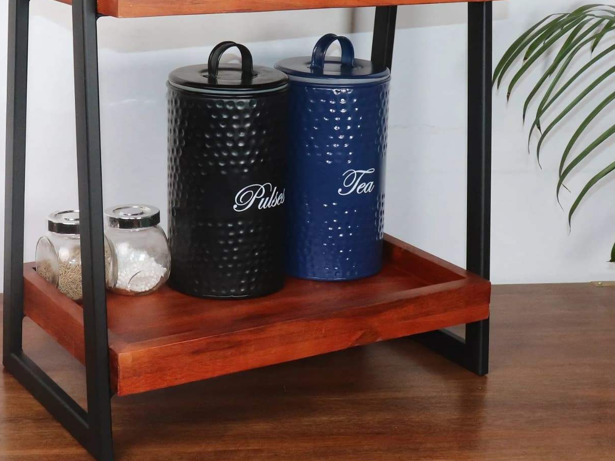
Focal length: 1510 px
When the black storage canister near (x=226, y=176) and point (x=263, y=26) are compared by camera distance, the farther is point (x=263, y=26).
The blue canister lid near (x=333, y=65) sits 4.6 ft from the camera.
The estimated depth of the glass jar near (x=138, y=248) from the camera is 4.4 ft.
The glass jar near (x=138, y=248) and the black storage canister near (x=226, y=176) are 0.4 ft apart.
